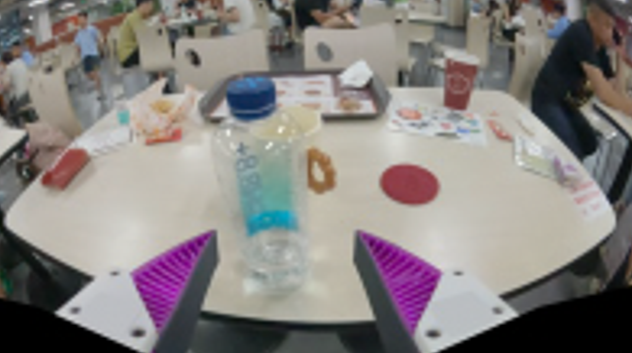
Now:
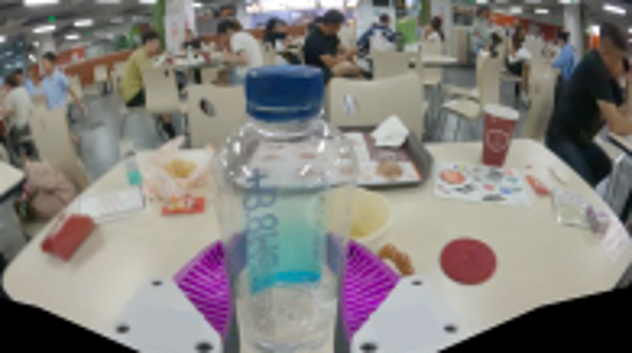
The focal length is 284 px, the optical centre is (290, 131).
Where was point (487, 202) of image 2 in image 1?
[440, 137]
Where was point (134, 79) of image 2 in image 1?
[128, 40]
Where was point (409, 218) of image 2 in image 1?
[359, 144]
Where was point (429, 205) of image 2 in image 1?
[380, 135]
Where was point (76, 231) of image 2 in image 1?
[71, 163]
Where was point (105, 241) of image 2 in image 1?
[96, 169]
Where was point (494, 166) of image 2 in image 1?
[455, 109]
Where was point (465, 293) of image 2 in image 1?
[401, 211]
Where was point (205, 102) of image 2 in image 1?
[192, 53]
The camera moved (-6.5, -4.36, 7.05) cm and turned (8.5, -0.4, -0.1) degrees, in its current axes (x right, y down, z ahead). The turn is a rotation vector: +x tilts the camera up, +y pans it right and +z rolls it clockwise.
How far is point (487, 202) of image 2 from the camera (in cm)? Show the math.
Same point in image 1: (440, 137)
Lens distortion: too large to triangulate
Depth: about 40.1 cm
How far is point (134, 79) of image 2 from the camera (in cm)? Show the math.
Same point in image 1: (128, 40)
Lens distortion: too large to triangulate
Depth: about 250.6 cm
